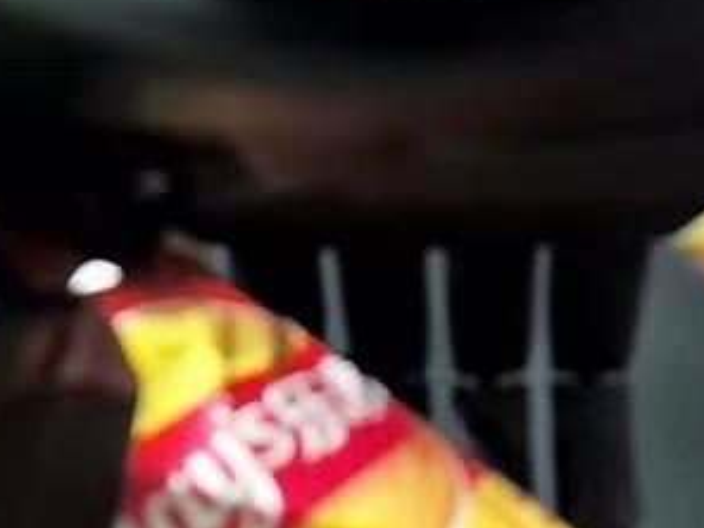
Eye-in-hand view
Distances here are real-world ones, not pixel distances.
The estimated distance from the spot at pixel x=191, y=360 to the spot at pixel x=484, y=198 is 3.9 cm.
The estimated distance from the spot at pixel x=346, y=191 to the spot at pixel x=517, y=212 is 1.7 cm.
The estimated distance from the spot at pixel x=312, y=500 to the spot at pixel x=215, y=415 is 1.5 cm.
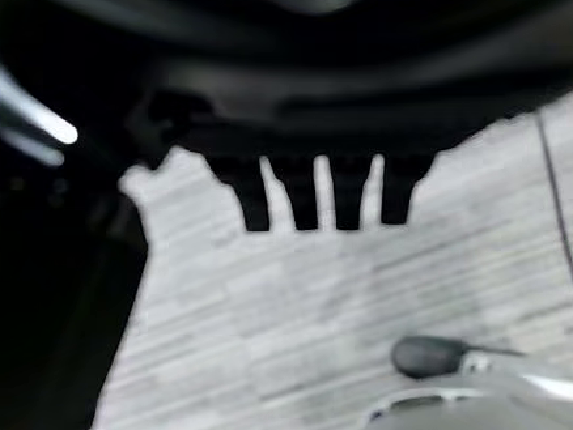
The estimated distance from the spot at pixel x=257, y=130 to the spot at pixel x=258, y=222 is 7.2 cm.
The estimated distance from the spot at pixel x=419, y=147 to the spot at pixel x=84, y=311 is 8.0 cm.
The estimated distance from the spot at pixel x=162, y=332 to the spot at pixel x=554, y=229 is 68.6 cm.
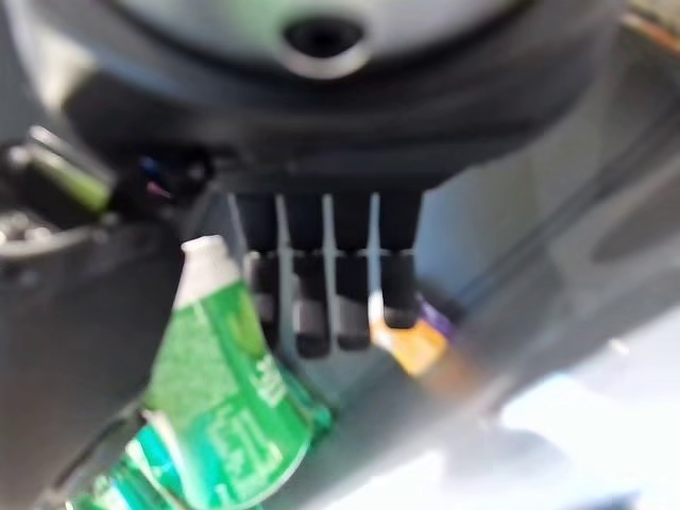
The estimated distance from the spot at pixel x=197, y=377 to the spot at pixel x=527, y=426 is 13.5 cm.
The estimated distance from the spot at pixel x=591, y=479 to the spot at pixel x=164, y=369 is 13.9 cm.
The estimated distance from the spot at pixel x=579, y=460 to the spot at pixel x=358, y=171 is 12.4 cm.
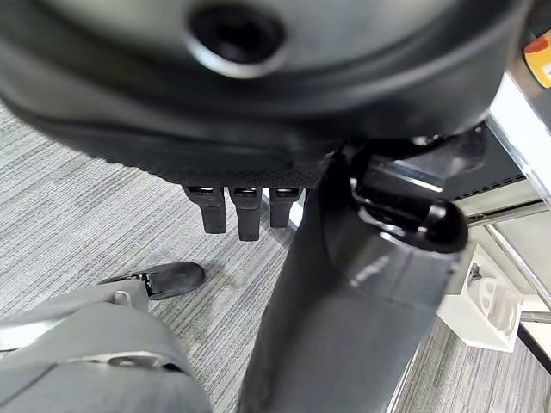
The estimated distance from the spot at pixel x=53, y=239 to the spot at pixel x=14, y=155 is 18.6 cm.
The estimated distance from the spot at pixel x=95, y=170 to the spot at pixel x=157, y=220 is 16.3 cm.
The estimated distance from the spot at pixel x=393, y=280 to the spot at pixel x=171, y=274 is 54.4 cm.
